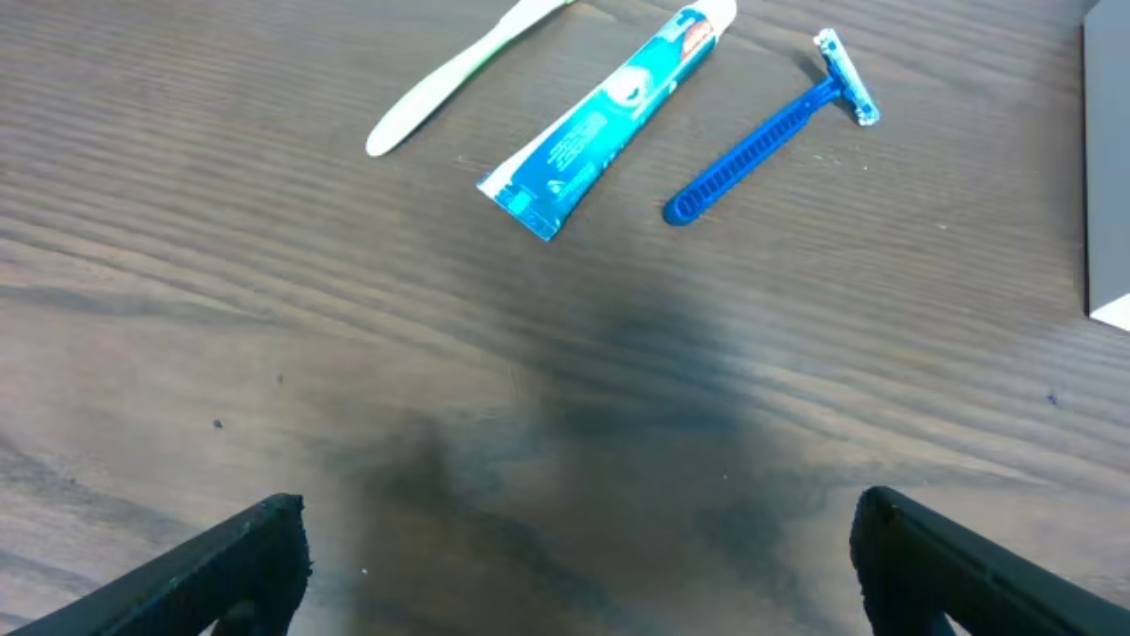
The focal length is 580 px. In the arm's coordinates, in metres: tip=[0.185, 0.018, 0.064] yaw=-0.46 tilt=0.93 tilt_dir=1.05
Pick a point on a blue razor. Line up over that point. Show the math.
Blue razor: pixel (841, 85)
Where the gripper would land: (540, 558)
Offset right in the image: about 0.121 m
Offset up in the image: about 0.186 m
Image right, in the arm's axes = (cos(yaw), sin(yaw)) = (cos(-0.46), sin(-0.46)) = (0.896, -0.444)
Image up, in the arm's axes = (-sin(yaw), cos(yaw)) = (0.444, 0.896)
Move = offset right * image right + offset up * image up = 0.121 * (0.896, -0.444) + 0.186 * (0.444, 0.896) = (0.191, 0.113) m
Target = tip + move = (0.185, 0.018) + (0.191, 0.113) = (0.376, 0.131) m
Length of the move = sqrt(0.191^2 + 0.113^2) = 0.222 m
Lined up before the move (within 0.02 m)? 0.222 >= 0.02, so no
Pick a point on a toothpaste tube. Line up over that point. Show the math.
Toothpaste tube: pixel (539, 184)
Where the gripper would land: (540, 558)
Offset right in the image: about -0.004 m
Offset up in the image: about 0.124 m
Image right, in the arm's axes = (cos(yaw), sin(yaw)) = (cos(-0.46), sin(-0.46)) = (0.896, -0.444)
Image up, in the arm's axes = (-sin(yaw), cos(yaw)) = (0.444, 0.896)
Move = offset right * image right + offset up * image up = -0.004 * (0.896, -0.444) + 0.124 * (0.444, 0.896) = (0.051, 0.113) m
Target = tip + move = (0.185, 0.018) + (0.051, 0.113) = (0.236, 0.131) m
Length of the move = sqrt(0.051^2 + 0.113^2) = 0.124 m
Lined up before the move (within 0.02 m)? 0.124 >= 0.02, so no
